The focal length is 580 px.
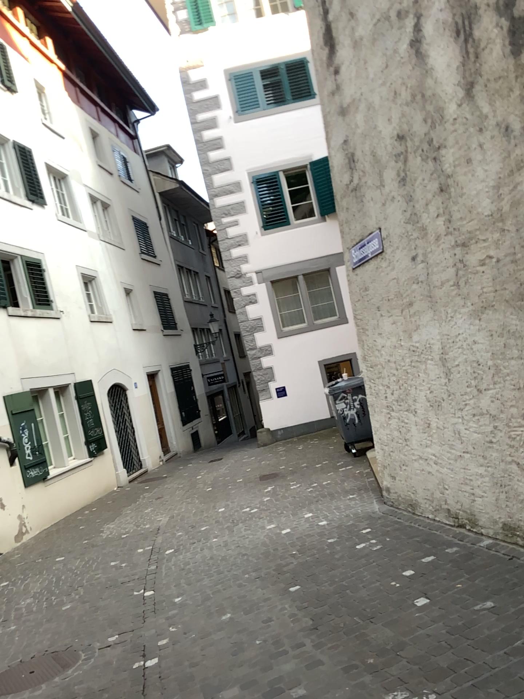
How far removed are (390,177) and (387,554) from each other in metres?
3.04

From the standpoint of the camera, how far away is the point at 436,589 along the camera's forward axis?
3.63 metres

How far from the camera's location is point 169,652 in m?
4.08

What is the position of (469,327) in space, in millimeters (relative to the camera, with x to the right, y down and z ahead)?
(1423, -97, 3949)

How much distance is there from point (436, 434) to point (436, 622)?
1.78 meters

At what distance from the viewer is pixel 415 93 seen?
4.08 meters

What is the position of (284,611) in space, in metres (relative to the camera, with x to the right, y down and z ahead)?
(0.17, 1.93, 4.14)

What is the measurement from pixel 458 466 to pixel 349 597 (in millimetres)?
1310

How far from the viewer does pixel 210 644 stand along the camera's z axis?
13.1 feet

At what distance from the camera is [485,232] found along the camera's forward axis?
140 inches

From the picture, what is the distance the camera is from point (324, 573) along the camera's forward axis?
15.2 ft

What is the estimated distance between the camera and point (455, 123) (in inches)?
143

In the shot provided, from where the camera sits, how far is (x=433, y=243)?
4.23 m

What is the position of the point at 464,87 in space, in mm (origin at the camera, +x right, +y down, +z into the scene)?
(1225, -1533, 3490)

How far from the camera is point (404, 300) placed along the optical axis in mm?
4980
